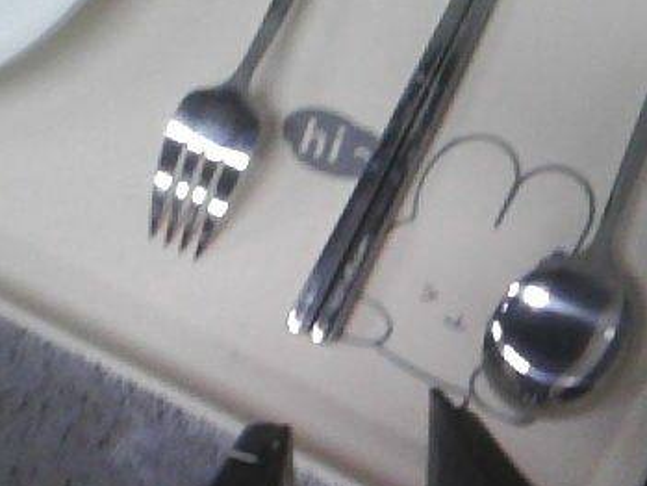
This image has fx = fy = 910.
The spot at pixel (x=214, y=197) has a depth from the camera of 25.4 cm.
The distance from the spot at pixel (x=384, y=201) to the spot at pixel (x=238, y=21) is 6.7 cm.
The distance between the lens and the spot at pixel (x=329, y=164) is 25.8 cm.
